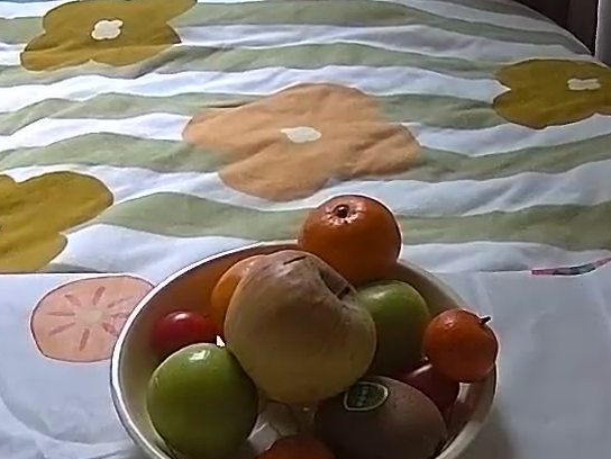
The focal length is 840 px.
Given the location of the orange at (348, 234), the move that brings the cream bowl at (144, 438) there in camera terms is 10.0cm right, 10.2cm up and 6.7cm forward.
Answer: to be horizontally centred in the photo, the green apple at (201, 403) moves right.
If the large yellow-brown apple at (298, 327) were picked up and set down at the green apple at (201, 403), it would have traveled across the image to the left.
Toward the large yellow-brown apple at (298, 327), the green apple at (201, 403) must move in the image in this vertical direction: up.
Toward the kiwi, the large yellow-brown apple at (298, 327) must move in the image in this vertical direction: down.
The side of the image the kiwi must move toward to reach the cream bowl at (144, 438) is the left.
